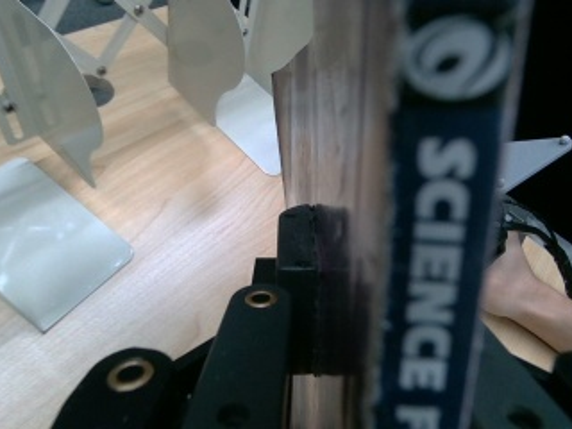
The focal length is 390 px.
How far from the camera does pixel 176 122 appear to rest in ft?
1.295

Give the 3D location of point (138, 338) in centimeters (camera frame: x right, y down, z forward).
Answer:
(-10.6, 8.9, 27.7)

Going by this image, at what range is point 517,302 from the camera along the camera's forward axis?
1.074 feet

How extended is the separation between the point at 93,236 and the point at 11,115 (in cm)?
10.9

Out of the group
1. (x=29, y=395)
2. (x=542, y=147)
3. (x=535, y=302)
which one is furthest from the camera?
(x=535, y=302)

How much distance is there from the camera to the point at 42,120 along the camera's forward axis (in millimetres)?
295

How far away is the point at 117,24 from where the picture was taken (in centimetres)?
44.7

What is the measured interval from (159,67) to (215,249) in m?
0.233

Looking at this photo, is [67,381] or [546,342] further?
[546,342]

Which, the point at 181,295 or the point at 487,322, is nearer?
the point at 181,295

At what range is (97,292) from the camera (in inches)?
11.27

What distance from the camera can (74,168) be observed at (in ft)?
1.011

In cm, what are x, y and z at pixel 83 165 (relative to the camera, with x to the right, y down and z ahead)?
(-15.4, -3.7, 29.3)

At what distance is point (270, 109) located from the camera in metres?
0.441

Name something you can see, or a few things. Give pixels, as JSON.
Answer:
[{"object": "magazine", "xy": [444, 224]}]

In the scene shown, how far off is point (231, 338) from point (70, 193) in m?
0.312

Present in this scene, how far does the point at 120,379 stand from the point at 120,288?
10.03 inches

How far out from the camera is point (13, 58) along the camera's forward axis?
25.5 cm
